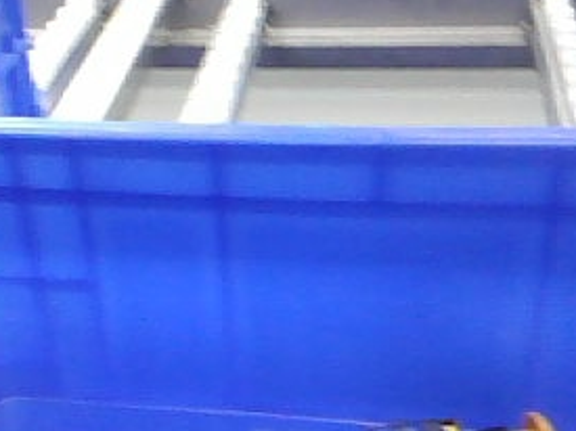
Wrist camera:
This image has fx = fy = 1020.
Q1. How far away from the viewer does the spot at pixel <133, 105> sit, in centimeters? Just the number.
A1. 91.0

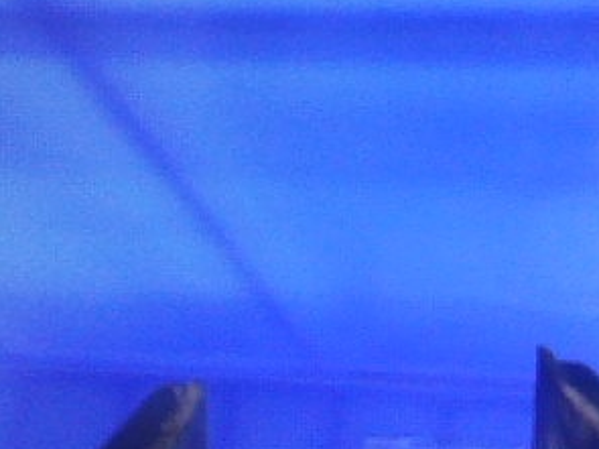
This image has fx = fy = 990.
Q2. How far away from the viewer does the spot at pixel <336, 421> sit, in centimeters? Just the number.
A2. 19.1

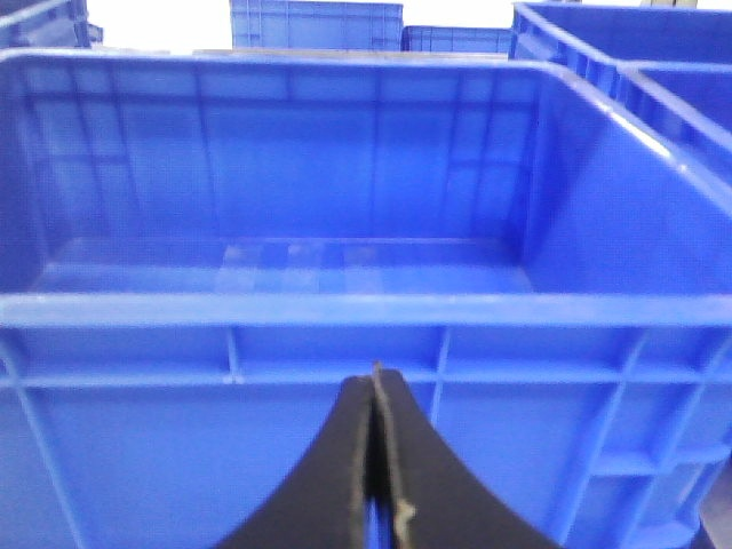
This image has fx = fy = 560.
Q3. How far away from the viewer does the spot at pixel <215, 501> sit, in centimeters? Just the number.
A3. 22.2

